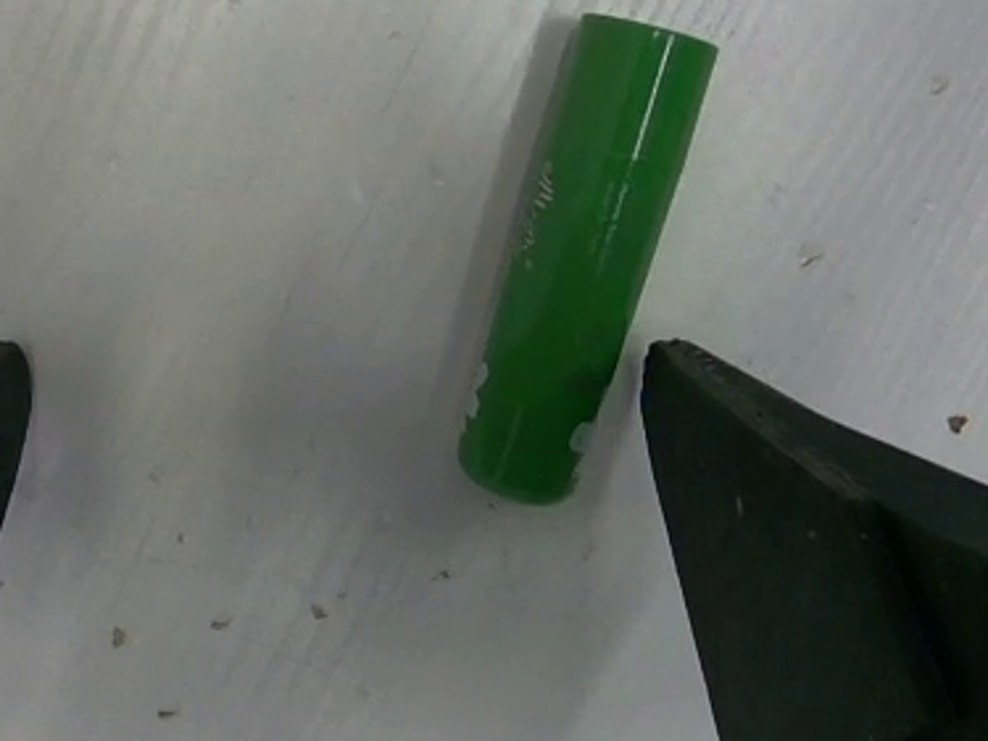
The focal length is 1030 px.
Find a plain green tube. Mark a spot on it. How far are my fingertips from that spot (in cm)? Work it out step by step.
Where the fingertips would meet: at (329, 367), depth: about 14.9 cm
Plain green tube: at (583, 254), depth: about 13.5 cm
Forward = object depth - fingertip depth = 13.5 - 14.9 = -1.4 cm
Right of the fingertips: about 3.4 cm
Down from the fingertips: about -1.6 cm
Distance = sqrt(forward^2 + right^2 + down^2) = sqrt((-1.4)^2 + 3.4^2 + (-1.6)^2) = 4.0 cm
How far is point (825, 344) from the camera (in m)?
0.160
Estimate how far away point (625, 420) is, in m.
0.160
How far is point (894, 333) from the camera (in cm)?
16.1
